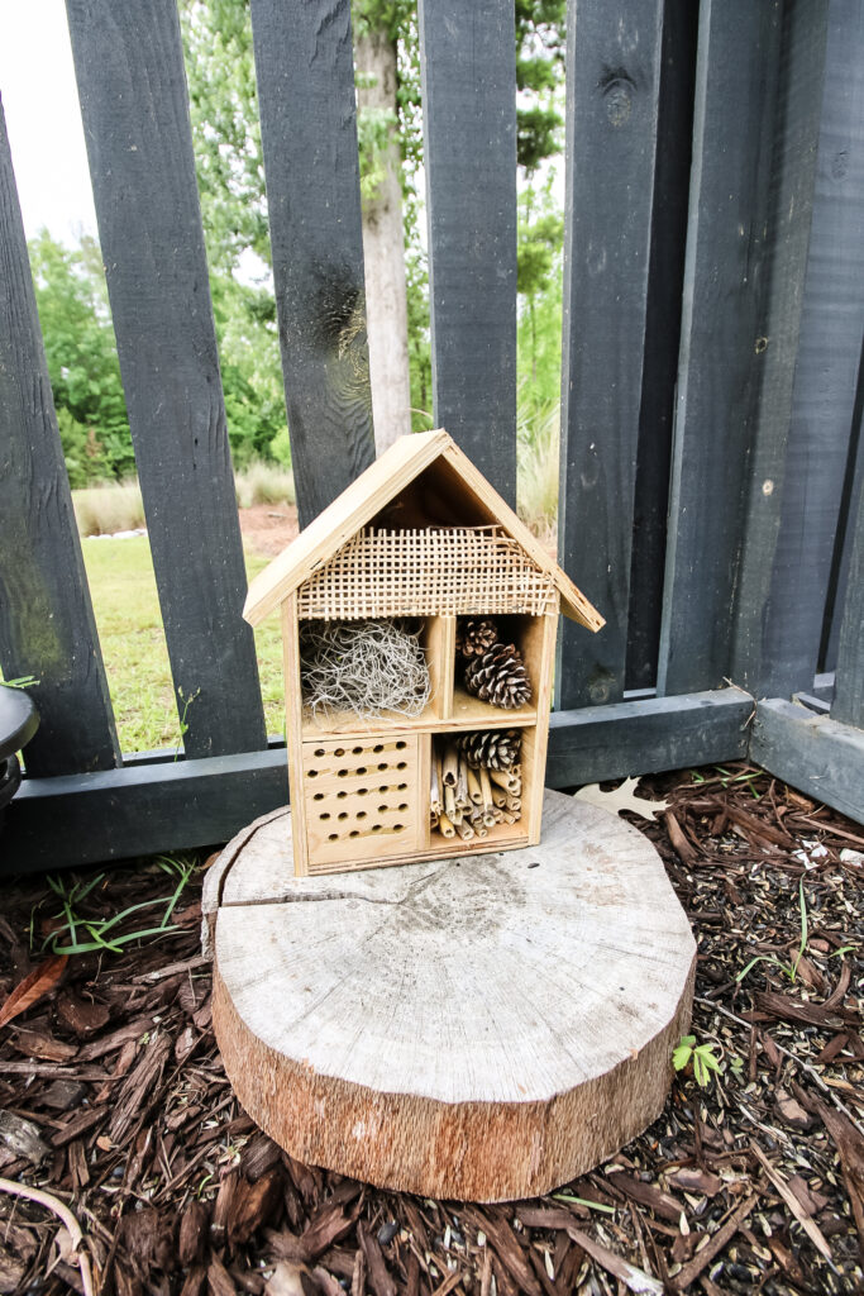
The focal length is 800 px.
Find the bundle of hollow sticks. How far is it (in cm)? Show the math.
Position in the image: (471, 795)
Endpoints: (432, 776), (520, 818)
Apparent size = √((520 − 432)² + (818 − 776)²) = 98 px
Physical size ≈ 7.2 cm
Distance from the camera = focal length × physical size ÷ apparent size = 800 × 7.2 ÷ 98 = 58.8 cm
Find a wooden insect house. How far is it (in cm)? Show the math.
Position in the image: (415, 663)
Endpoints: (402, 862), (430, 434)
Apparent size = √((430 − 402)² + (862 − 434)²) = 429 px
Physical size ≈ 29.4 cm
Distance from the camera = focal length × physical size ÷ apparent size = 800 × 29.4 ÷ 429 = 54.8 cm
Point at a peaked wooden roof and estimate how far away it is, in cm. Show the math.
Position in the image: (373, 503)
Endpoints: (257, 576), (519, 519)
Apparent size = √((519 − 257)² + (576 − 519)²) = 268 px
Physical size ≈ 16.3 cm
Distance from the camera = focal length × physical size ÷ apparent size = 800 × 16.3 ÷ 268 = 48.7 cm
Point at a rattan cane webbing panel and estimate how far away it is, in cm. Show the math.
Position in the image: (428, 576)
Endpoints: (301, 586), (544, 573)
Apparent size = √((544 − 301)² + (586 − 573)²) = 243 px
Physical size ≈ 15.6 cm
Distance from the camera = focal length × physical size ÷ apparent size = 800 × 15.6 ÷ 243 = 51.4 cm
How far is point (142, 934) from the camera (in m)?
0.654
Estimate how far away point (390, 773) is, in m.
0.548
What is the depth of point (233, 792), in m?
0.724
